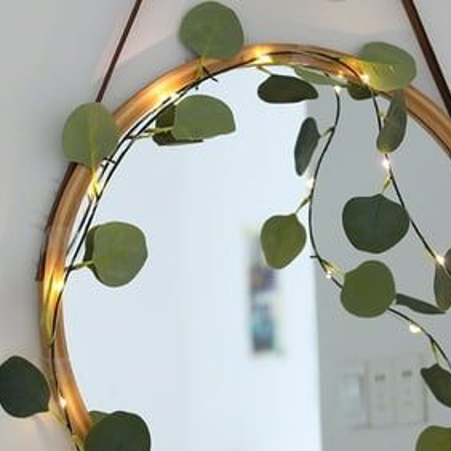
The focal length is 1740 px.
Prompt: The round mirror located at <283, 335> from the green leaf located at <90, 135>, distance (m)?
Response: roughly 0.22 meters

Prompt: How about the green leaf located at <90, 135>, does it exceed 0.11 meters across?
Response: nope

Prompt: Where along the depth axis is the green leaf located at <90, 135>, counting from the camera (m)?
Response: roughly 1.33 meters

